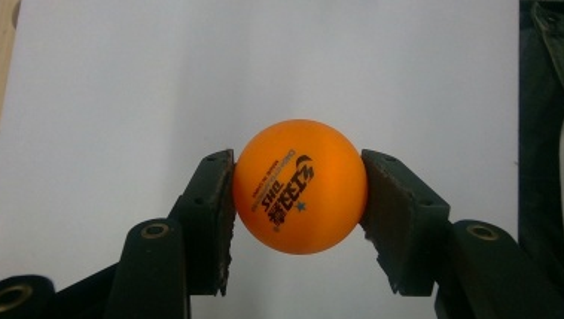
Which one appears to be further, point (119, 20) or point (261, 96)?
point (119, 20)

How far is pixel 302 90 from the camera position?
293 millimetres

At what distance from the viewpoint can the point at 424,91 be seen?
0.895 ft

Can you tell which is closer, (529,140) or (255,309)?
(255,309)

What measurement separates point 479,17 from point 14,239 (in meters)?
0.498

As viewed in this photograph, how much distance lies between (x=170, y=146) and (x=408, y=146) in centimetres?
21.7

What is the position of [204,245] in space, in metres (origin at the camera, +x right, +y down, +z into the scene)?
(-0.016, 0.018, 0.067)

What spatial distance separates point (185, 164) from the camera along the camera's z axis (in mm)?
305

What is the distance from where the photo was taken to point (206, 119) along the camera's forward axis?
1.006 feet

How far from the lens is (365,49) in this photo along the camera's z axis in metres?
0.286

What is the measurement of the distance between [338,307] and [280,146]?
22.8 centimetres

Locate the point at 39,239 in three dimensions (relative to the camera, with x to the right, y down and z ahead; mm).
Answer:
(-254, 83, 326)

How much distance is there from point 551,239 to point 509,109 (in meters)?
0.177

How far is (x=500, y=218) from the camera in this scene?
0.254 m

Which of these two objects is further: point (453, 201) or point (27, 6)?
point (27, 6)

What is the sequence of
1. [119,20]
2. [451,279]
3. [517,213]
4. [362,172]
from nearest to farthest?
[451,279] < [362,172] < [517,213] < [119,20]

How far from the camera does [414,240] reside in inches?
2.64

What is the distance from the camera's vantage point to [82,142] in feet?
1.083

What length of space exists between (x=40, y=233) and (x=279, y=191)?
1.187ft

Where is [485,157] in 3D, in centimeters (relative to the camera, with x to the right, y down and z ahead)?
(16.0, -0.2, 25.9)

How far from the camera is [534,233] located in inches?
13.69

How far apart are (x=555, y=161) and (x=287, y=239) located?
1.292ft

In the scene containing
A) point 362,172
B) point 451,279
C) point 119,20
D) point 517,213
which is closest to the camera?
point 451,279
